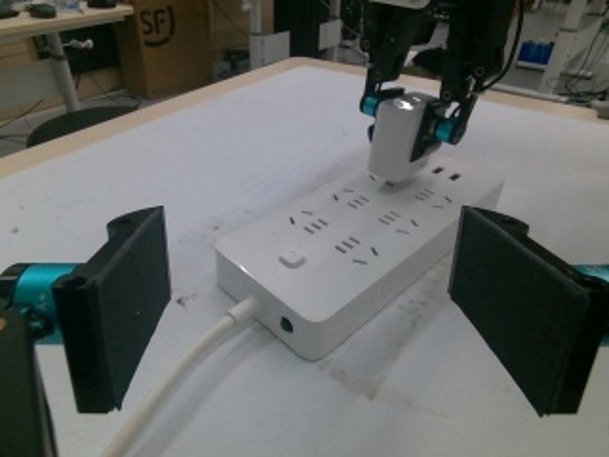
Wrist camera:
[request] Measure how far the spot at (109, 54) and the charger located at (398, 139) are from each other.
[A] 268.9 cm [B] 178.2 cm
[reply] A
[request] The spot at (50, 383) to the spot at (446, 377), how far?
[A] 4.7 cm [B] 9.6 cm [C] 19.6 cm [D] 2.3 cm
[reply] C
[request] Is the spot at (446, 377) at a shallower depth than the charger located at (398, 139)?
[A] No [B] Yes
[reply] B
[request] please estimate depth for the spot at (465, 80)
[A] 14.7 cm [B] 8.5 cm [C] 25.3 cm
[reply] C
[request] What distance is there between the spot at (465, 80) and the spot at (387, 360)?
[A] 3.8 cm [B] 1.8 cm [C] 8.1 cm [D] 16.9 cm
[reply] D
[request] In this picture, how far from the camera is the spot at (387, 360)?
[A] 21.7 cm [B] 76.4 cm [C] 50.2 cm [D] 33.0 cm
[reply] A
